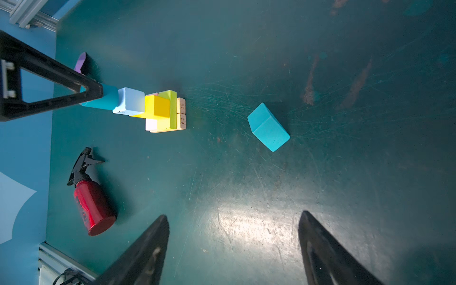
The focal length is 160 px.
From fingertips to the pale-blue cube at (266, 128), what's the distance in meters?
0.120 meters
